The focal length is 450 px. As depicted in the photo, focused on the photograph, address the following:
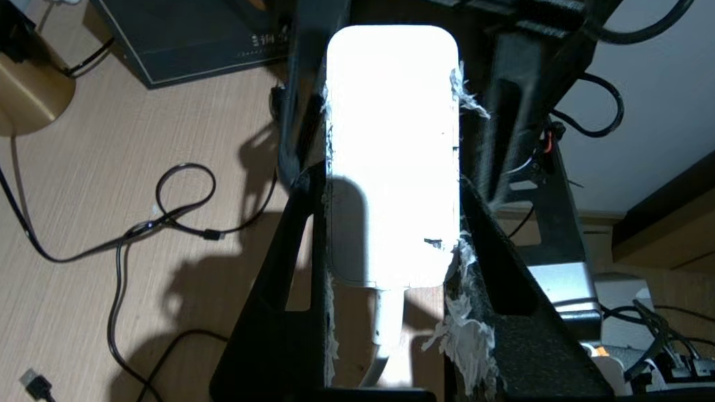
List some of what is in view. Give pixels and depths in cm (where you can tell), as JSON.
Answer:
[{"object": "wooden desk", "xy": [44, 235], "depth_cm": 48.3}, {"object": "adapter", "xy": [393, 152]}]

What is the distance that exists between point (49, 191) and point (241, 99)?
25.0 cm

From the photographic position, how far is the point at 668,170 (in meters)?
1.158

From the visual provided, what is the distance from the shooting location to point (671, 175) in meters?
1.176

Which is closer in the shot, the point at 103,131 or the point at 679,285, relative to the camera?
the point at 103,131

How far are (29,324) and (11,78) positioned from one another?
0.888 ft

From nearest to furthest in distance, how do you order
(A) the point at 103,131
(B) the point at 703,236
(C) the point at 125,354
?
1. (C) the point at 125,354
2. (A) the point at 103,131
3. (B) the point at 703,236

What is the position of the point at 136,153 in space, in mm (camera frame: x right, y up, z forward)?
(-269, 57, 527)

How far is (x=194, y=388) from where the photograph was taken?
1.356ft

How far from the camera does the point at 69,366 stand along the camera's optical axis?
42.3 centimetres

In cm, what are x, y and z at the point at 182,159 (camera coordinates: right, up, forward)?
(-21.0, 5.0, 52.2)

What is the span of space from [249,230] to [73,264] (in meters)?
0.193

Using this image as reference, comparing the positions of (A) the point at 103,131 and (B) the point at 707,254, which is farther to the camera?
(B) the point at 707,254

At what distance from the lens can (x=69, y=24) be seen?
0.621 m

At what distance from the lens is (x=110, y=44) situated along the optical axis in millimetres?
600

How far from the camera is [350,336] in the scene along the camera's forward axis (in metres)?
0.424

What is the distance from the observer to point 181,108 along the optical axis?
555mm

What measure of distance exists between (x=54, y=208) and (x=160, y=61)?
21.2 cm
